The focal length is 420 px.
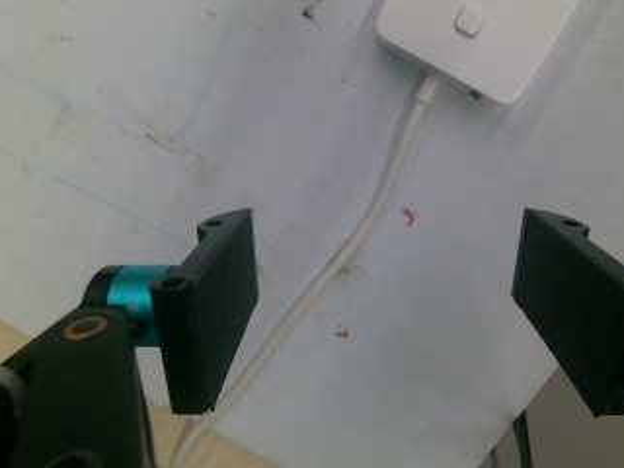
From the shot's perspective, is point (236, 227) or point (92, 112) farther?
point (92, 112)

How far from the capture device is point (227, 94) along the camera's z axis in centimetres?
26.6

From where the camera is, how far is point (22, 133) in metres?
0.295

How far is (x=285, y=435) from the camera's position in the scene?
0.330 metres

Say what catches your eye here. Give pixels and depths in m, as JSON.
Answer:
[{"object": "power strip", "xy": [474, 39], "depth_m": 0.209}]

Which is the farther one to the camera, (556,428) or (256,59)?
(556,428)

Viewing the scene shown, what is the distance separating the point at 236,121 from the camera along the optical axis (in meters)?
0.269

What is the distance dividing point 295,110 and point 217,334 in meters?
0.200

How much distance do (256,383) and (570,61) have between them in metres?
0.297

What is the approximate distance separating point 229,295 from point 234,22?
0.700 ft

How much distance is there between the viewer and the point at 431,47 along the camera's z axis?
0.213 metres

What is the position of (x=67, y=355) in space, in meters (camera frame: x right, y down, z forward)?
(-0.036, 0.018, 0.065)

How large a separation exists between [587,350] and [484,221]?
0.635 ft

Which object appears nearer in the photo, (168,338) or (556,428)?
(168,338)

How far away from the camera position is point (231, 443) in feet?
1.114

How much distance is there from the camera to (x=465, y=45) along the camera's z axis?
0.210 m

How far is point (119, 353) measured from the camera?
65 millimetres

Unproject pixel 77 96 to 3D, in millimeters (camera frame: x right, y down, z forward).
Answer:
(-148, -88, 282)
